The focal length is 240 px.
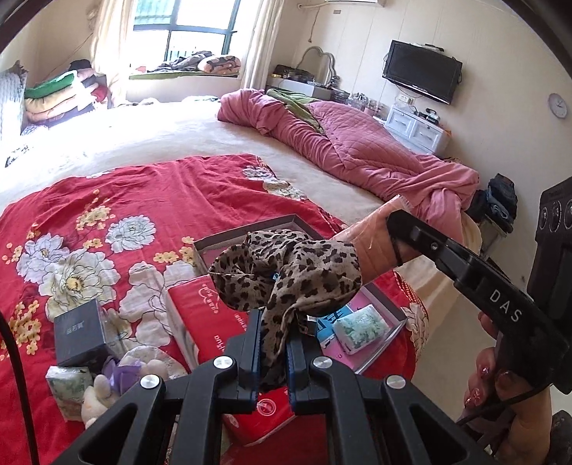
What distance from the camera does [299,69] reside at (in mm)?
2875

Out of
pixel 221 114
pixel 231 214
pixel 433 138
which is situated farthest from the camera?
pixel 433 138

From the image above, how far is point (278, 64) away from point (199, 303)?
3545 mm

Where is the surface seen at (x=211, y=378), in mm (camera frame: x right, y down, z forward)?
(-24, 47, 64)

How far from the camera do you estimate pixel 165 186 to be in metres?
0.529

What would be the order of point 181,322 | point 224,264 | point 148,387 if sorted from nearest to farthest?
point 148,387 → point 224,264 → point 181,322

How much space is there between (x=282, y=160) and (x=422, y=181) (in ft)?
1.676

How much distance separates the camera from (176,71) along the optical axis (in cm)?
212.7

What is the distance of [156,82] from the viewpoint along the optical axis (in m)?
2.032

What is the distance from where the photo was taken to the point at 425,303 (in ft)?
1.373

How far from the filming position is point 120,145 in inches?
27.48

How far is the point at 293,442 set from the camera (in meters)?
0.192

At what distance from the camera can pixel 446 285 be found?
488 mm

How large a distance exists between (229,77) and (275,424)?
3.308m

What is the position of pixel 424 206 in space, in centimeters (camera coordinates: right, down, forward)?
(45.9, -9.6, 69.3)

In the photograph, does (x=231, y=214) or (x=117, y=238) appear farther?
(x=231, y=214)

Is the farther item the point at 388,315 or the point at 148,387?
the point at 388,315

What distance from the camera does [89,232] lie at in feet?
1.161

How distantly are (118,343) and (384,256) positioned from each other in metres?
0.311

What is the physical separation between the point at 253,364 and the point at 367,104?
2.764m

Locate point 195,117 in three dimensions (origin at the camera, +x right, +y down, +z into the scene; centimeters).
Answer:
(-47.8, -63.7, 111.7)

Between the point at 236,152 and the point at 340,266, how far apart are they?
76.9 centimetres
